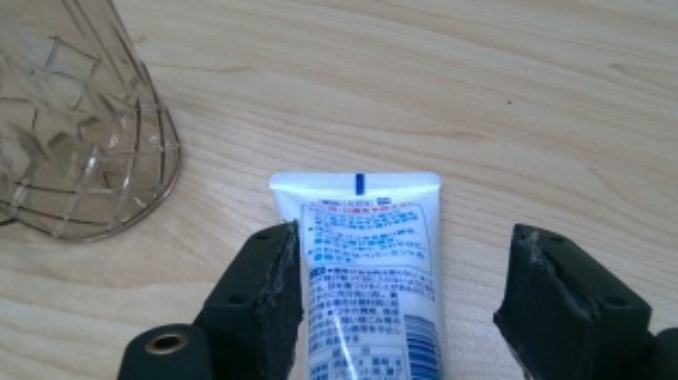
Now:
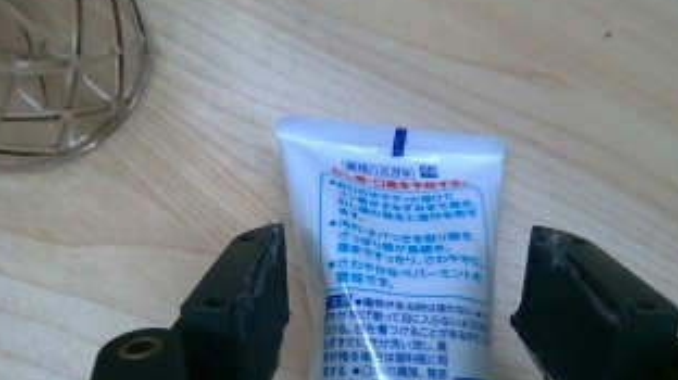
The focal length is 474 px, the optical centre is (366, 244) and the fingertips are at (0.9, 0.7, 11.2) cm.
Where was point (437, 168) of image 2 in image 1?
[390, 198]
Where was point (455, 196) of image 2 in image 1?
[402, 211]
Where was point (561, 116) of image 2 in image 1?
[482, 157]
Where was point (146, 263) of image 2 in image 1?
[179, 293]
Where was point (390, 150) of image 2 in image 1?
[354, 190]
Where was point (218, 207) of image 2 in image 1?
[231, 248]
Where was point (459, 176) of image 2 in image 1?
[406, 201]
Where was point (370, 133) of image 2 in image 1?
[338, 179]
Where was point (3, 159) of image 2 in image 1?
[79, 230]
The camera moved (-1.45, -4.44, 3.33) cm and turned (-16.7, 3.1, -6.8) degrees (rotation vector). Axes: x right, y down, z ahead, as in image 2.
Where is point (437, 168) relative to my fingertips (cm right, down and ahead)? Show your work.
Same point in image 1: (390, 198)
Lens distortion: small
With the camera's turn undone = (390, 198) rotated by (16.7, -3.1, 6.8) degrees = (379, 53)
Parallax in y = 53 − 168 = -115 px
Pixels from centre = 53 − 244 = -191 px
Depth = (focal length × move down − pixels from centre × move ahead) / parallax = (474 × (-4.44) − (-191) × 3.33) / (-115) = (-2104.56 − (-636.03)) / (-115) = -1468.53 / (-115) = 12.8 cm
Right of the camera = (x − centre x) × depth / focal length = (437 − 366) × 12.8 / 474 = 1.9 cm
Down from the camera = (y − centre y) × depth / focal length = (168 − 244) × 12.8 / 474 = -2.1 cm
Offset = (right, down, depth) − fingertips = (1.9, -2.1, 12.8) − (0.9, 0.7, 11.2) = (1.0, -2.8, 1.6) cm
Between the fingers? no
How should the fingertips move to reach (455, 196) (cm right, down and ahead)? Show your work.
Same point in image 1: (402, 211)
Lens distortion: small
With the camera's turn undone = (402, 211) rotated by (16.7, -3.1, 6.8) degrees = (390, 69)
Parallax in y = 69 − 196 = -127 px
Pixels from centre = 69 − 244 = -175 px
Depth = (focal length × move down − pixels from centre × move ahead) / parallax = (474 × (-4.44) − (-175) × 3.33) / (-127) = (-2104.56 − (-582.75)) / (-127) = -1521.81 / (-127) = 12.0 cm
Right of the camera = (x − centre x) × depth / focal length = (455 − 366) × 12.0 / 474 = 2.3 cm
Down from the camera = (y − centre y) × depth / focal length = (196 − 244) × 12.0 / 474 = -1.2 cm
Offset = (right, down, depth) − fingertips = (2.3, -1.2, 12.0) − (0.9, 0.7, 11.2) = (1.4, -1.9, 0.8) cm
Between the fingers? maybe
